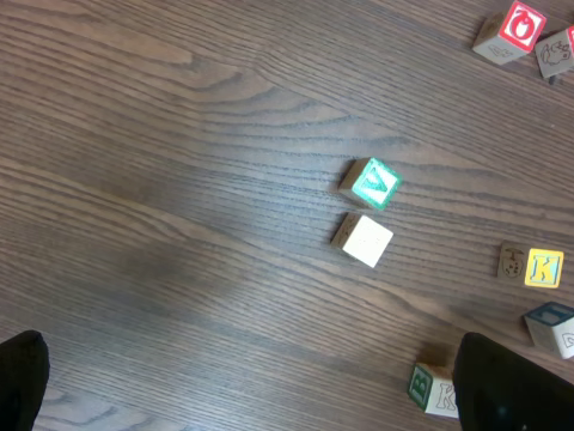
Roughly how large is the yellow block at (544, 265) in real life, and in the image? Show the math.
Real size ≈ 2.8 cm
Opposite edges: (541, 286), (547, 251)
Size in pixels = √((547 − 541)² + (286 − 251)²) = 36 px
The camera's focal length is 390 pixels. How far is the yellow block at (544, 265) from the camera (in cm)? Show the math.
Depth = focal length × real size ÷ size in pixels = 390 × 2.8 ÷ 36 = 30.3 cm
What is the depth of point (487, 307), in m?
0.335
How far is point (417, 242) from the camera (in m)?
0.325
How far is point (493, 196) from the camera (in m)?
0.328
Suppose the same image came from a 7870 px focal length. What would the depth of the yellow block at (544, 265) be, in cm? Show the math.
Depth = focal length × real size ÷ size in pixels = 7870 × 2.8 ÷ 36 = 612.1 cm
